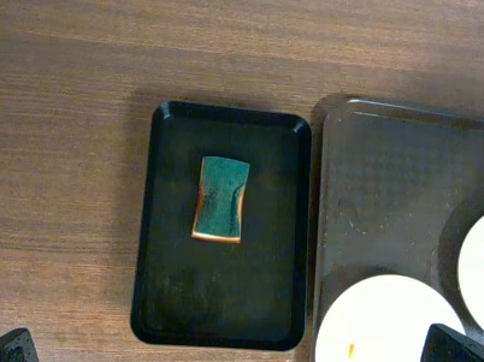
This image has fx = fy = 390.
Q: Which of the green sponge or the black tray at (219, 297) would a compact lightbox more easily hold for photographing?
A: the green sponge
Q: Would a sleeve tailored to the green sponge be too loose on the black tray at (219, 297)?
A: no
